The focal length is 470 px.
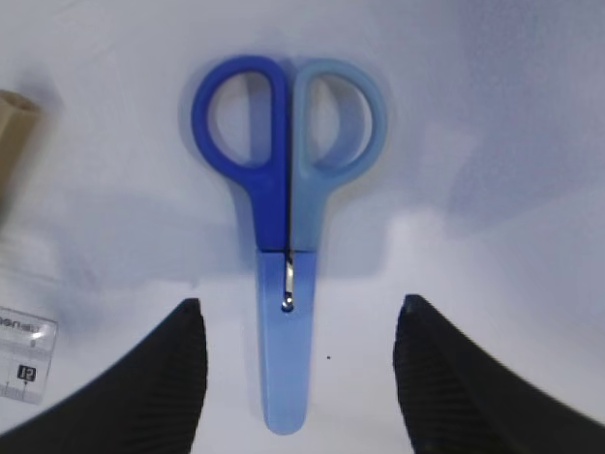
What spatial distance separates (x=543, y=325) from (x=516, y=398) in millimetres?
98

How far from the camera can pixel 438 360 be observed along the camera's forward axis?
0.09m

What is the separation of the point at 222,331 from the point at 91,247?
0.05 meters

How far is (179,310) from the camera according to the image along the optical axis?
0.362 feet

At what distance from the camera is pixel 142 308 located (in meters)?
0.15

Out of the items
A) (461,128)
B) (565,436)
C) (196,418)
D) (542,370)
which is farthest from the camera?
(542,370)

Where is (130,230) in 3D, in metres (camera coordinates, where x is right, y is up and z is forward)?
(-0.052, -0.001, 0.144)

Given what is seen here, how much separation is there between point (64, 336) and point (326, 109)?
0.11 metres

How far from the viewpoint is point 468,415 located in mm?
76

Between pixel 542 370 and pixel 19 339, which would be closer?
pixel 19 339

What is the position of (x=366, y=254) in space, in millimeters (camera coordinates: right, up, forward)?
(20, -8, 149)

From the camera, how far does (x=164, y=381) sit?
0.288 ft

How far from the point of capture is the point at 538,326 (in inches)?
6.32

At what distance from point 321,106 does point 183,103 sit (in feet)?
0.13

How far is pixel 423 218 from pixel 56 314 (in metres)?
0.12

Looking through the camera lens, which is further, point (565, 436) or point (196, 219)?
point (196, 219)

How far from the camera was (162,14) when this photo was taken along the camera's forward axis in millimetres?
124

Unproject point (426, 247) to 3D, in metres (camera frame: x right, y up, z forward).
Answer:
(0.039, -0.006, 0.149)

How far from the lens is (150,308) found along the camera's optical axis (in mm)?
153

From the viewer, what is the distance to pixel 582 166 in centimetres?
14.2

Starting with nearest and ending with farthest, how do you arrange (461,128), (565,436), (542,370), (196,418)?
(565,436) → (196,418) → (461,128) → (542,370)

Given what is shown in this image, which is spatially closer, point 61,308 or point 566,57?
point 566,57

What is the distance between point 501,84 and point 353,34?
0.04 meters
